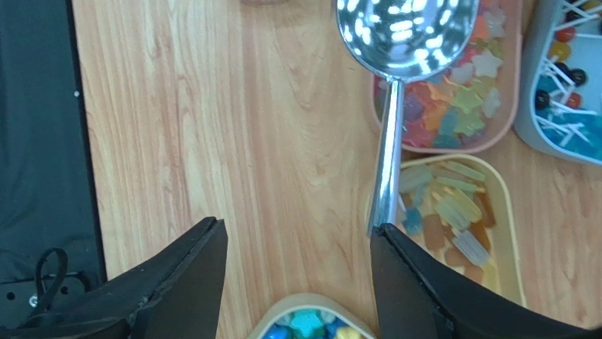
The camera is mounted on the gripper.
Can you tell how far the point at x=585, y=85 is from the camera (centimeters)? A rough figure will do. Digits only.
37
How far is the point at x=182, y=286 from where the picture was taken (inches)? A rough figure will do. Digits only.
4
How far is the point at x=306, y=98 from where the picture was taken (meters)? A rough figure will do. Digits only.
0.37
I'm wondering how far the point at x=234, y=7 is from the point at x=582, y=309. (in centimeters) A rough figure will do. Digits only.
36
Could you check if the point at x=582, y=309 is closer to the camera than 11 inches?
no
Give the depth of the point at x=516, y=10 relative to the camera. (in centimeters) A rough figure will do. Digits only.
34
